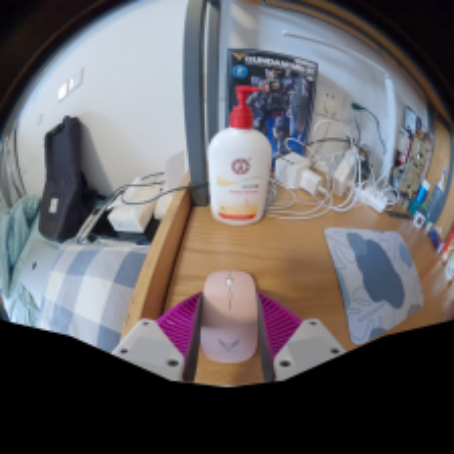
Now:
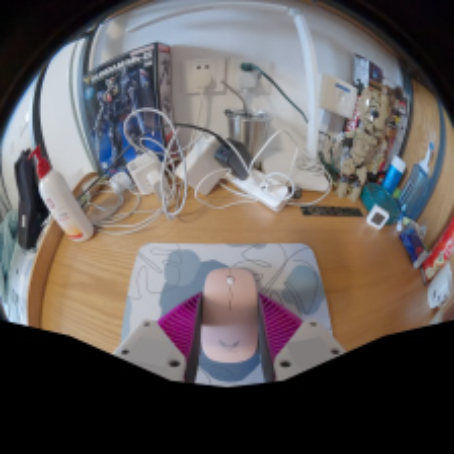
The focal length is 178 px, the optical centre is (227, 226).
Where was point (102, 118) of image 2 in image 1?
[252, 104]
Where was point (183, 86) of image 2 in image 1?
[314, 105]
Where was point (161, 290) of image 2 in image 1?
[354, 260]
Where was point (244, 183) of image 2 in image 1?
[364, 191]
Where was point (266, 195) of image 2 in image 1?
[378, 201]
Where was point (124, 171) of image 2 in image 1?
hidden
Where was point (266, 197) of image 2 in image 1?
[378, 202]
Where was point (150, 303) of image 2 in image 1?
[353, 269]
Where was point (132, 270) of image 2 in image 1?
[328, 248]
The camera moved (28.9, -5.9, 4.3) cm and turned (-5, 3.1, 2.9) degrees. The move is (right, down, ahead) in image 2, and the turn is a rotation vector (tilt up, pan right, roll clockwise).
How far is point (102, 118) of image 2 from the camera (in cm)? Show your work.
Same point in image 1: (252, 104)
Lens distortion: too large to triangulate
Depth: about 24.7 cm
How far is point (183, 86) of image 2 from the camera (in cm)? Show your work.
Same point in image 1: (314, 105)
Lens distortion: too large to triangulate
Depth: about 28.1 cm
